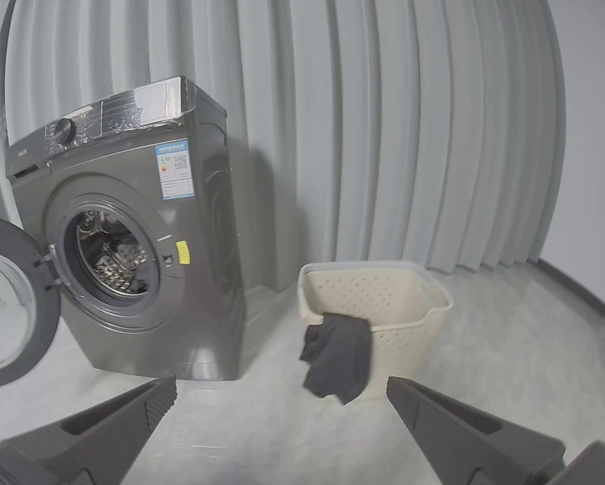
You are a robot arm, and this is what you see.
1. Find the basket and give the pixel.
(408, 296)
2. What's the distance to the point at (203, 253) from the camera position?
The point at (203, 253) sits about 18.5in away.
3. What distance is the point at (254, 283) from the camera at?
I'd say 45.6in.
